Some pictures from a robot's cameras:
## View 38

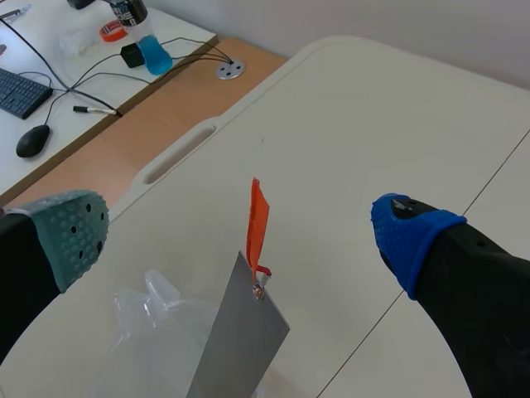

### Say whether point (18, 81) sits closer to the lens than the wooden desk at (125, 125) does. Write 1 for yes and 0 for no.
0

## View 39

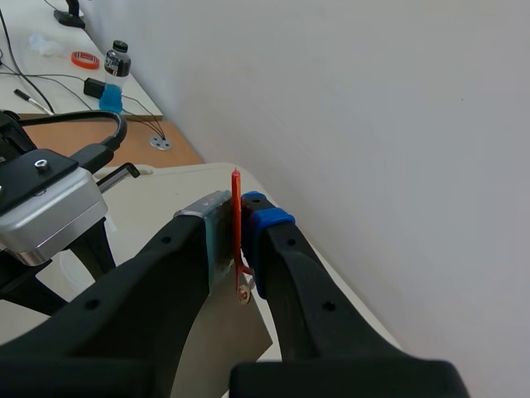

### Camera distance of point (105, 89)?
1010 mm

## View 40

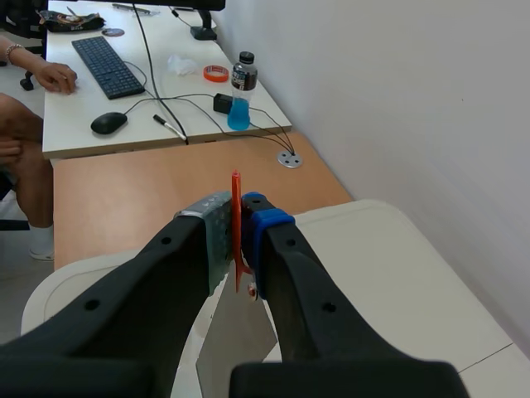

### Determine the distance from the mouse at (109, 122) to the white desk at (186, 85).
332 mm

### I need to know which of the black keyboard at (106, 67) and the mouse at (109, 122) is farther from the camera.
The black keyboard

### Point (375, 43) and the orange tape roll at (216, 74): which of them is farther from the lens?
The orange tape roll at (216, 74)

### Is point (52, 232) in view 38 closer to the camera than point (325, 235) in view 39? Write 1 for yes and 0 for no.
1

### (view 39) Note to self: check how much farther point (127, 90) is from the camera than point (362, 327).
1118 mm

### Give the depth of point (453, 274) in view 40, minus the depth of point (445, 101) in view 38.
141 mm

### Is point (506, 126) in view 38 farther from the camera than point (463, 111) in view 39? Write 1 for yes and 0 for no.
0

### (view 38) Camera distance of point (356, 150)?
321 mm

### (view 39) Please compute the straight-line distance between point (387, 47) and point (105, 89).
844 mm

